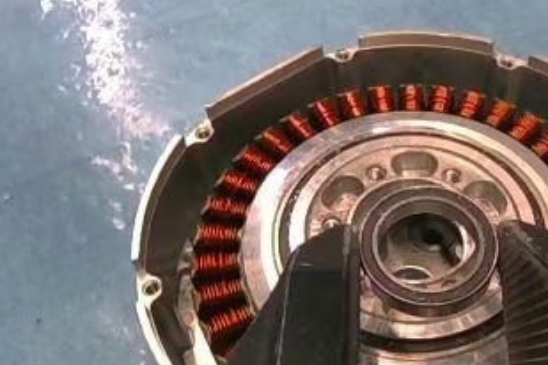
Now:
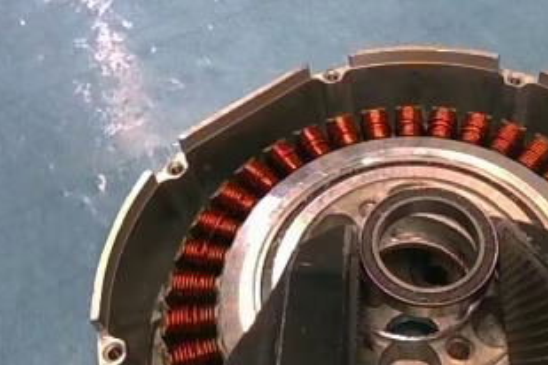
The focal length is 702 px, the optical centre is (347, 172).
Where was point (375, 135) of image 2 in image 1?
[380, 109]
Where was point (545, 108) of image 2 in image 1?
[534, 89]
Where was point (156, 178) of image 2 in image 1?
[186, 141]
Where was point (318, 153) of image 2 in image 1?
[329, 123]
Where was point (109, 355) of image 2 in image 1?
[147, 290]
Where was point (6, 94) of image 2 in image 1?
[34, 68]
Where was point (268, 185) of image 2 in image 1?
[285, 150]
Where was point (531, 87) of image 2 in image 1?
[521, 70]
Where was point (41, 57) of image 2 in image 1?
[66, 35]
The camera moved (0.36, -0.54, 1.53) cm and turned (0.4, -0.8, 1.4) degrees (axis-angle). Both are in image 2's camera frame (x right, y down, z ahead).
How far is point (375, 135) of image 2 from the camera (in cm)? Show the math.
Match in image 1: (380, 109)
Lens distortion: small
With the camera's turn undone = (380, 109) rotated by (-0.4, 0.8, -1.4) degrees = (388, 113)
Disparity in y = 113 - 135 = -22 px
Pixels from centre = 113 - 172 = -59 px
Depth = (focal length * move down - pixels from centre * move ahead) / disparity = (702 * (-0.54) - (-59) * 1.53) / (-22) = (-379.08 - (-90.27)) / (-22) = -288.81 / (-22) = 13.1 cm
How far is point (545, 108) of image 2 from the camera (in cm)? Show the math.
Match in image 1: (534, 89)
Lens distortion: small
With the camera's turn undone = (534, 89) rotated by (-0.4, 0.8, -1.4) degrees = (542, 89)
Disparity in y = 89 - 108 = -19 px
Pixels from centre = 89 - 172 = -83 px
Depth = (focal length * move down - pixels from centre * move ahead) / disparity = (702 * (-0.54) - (-83) * 1.53) / (-19) = (-379.08 - (-126.99)) / (-19) = -252.09 / (-19) = 13.3 cm
